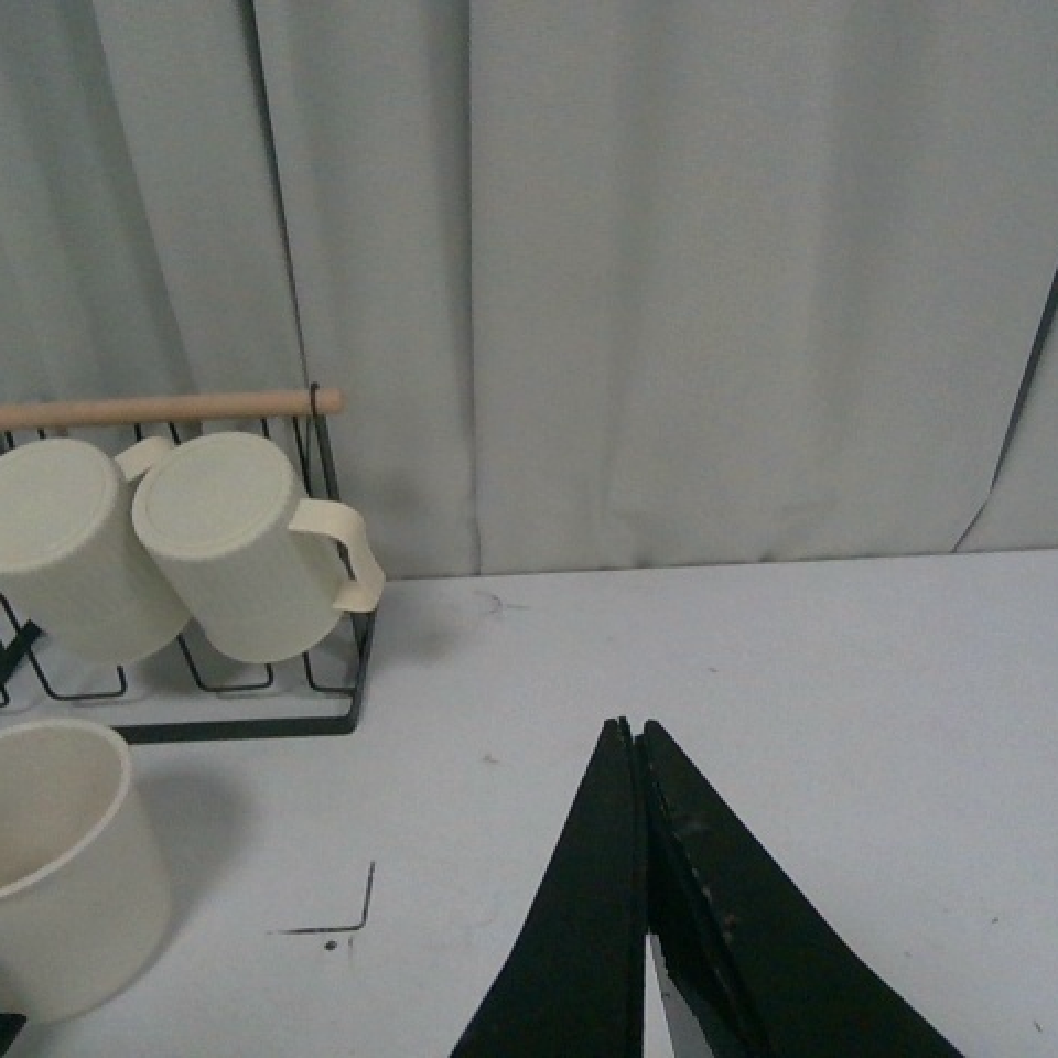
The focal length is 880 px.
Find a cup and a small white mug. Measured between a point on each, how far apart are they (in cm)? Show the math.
Cup: pixel (18, 847), depth ≈ 38.2 cm
Small white mug: pixel (42, 523), depth ≈ 39.2 cm
Gap in the image plane ≈ 14.3 cm
Depth gap = 39.2 - 38.2 = 1.0 cm
Distance = √(gap in the image plane² + depth gap²) = √(14.3² + 1.0²) = 14.3 cm
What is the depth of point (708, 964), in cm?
6.8
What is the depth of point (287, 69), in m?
0.41
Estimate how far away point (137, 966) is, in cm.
36.7
